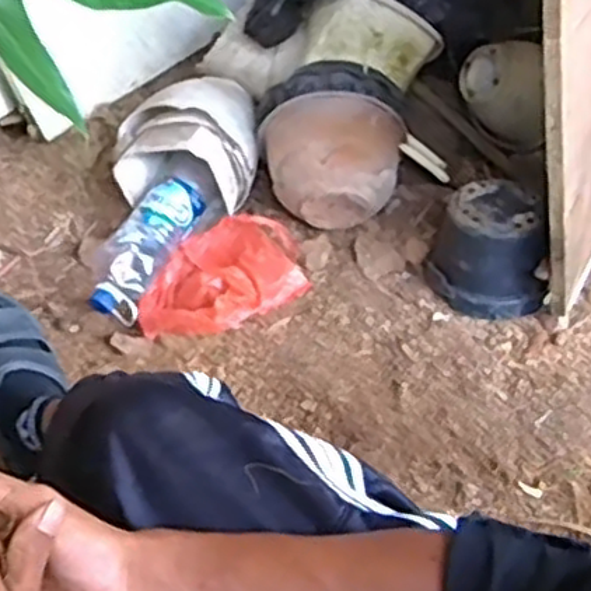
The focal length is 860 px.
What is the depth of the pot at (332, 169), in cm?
124.9
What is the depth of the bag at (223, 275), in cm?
119.9
